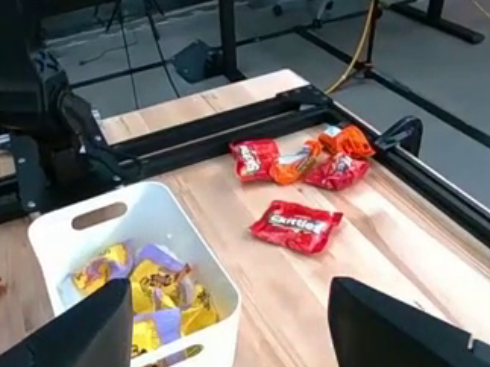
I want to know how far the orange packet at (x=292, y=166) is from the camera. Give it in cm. Its depth is about 60.3 centimeters.
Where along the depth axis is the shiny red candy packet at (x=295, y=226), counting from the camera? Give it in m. Roughly 0.528 meters.
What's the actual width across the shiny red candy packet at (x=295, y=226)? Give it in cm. It's about 7.6 centimeters across.
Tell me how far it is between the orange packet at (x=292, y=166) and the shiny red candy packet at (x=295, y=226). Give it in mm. 105 millimeters or so.
